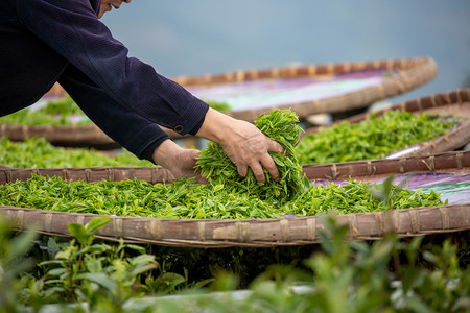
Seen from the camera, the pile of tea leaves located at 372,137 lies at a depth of 237 cm.
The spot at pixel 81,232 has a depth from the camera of 138 cm.
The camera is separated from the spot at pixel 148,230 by 147 cm.
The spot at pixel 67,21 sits 162 cm from the camera.
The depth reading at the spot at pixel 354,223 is 147 cm.
